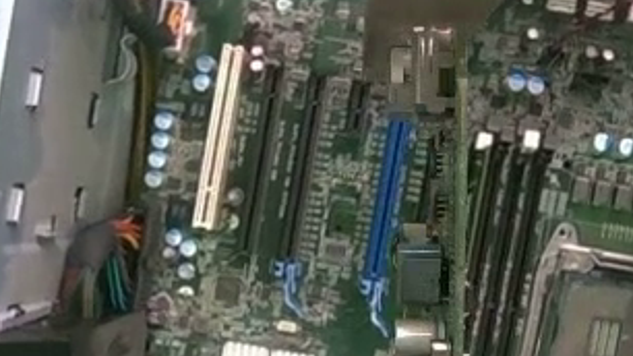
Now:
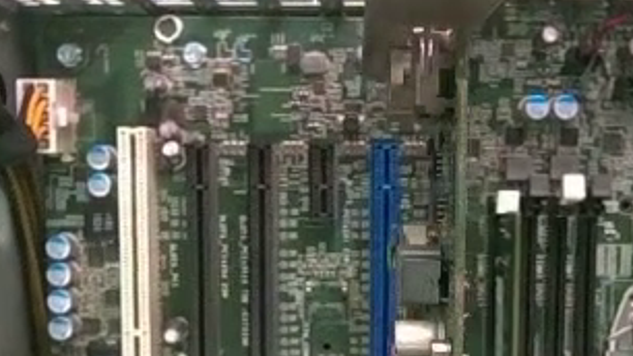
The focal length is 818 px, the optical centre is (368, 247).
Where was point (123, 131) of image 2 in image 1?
[227, 47]
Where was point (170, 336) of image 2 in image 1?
[231, 197]
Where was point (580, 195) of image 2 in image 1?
[535, 146]
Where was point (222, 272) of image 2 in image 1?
[274, 161]
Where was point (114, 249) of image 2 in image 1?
[202, 130]
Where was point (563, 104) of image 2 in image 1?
[534, 83]
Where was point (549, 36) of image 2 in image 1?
[532, 34]
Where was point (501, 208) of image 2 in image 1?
[478, 144]
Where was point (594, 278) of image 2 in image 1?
[537, 212]
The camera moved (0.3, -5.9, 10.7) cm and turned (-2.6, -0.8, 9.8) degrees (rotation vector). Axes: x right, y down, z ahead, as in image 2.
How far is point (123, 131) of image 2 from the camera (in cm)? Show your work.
Same point in image 1: (227, 47)
Lens distortion: small
Without the rotation = (227, 47) rotated by (2.6, 0.8, -9.8) degrees = (202, 34)
Shift in y = 34 - 131 = -97 px
Pixels from centre = 34 - 247 = -213 px
Depth = (focal length * move down - pixels from centre * move ahead) / shift = (818 * (-5.9) - (-213) * 10.7) / (-97) = (-4826.2 - (-2279.1)) / (-97) = -2547.1 / (-97) = 26.3 cm
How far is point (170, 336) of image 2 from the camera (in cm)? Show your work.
Same point in image 1: (231, 197)
Lens distortion: small
Without the rotation = (231, 197) rotated by (2.6, 0.8, -9.8) degrees = (233, 183)
Shift in y = 183 - 336 = -153 px
Pixels from centre = 183 - 247 = -64 px
Depth = (focal length * move down - pixels from centre * move ahead) / shift = (818 * (-5.9) - (-64) * 10.7) / (-153) = (-4826.2 - (-684.8)) / (-153) = -4141.4 / (-153) = 27.1 cm
